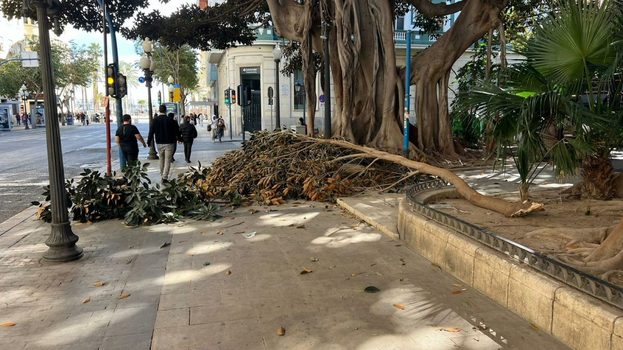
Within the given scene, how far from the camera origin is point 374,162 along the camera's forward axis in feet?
29.2

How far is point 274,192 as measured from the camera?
915 cm

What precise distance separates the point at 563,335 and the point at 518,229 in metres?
1.84

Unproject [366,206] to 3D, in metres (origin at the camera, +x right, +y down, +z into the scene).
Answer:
(0.96, 0.54, 8.03)

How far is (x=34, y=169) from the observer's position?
14.8 meters

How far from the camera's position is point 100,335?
3650 millimetres

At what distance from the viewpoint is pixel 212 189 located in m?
9.31

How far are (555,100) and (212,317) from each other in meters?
4.04

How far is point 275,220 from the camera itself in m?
7.61

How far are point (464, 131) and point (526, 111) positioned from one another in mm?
12346

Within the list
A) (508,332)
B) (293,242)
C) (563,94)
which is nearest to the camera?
(508,332)

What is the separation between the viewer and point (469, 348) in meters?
3.37

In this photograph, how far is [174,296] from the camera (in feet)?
14.4

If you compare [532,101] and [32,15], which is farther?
[32,15]

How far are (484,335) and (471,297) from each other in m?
0.71

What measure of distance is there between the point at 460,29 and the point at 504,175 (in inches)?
194

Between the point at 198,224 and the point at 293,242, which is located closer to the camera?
the point at 293,242

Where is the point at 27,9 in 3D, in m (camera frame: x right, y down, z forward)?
(-3.50, -2.04, 5.71)

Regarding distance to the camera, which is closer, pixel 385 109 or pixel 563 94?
pixel 563 94

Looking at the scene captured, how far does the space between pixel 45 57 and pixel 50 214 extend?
3143 mm

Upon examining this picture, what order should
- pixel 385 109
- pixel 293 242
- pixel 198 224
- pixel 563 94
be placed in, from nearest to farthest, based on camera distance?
pixel 563 94, pixel 293 242, pixel 198 224, pixel 385 109

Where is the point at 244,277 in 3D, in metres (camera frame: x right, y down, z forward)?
(-0.70, 1.08, 4.90)

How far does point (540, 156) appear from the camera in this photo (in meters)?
5.27
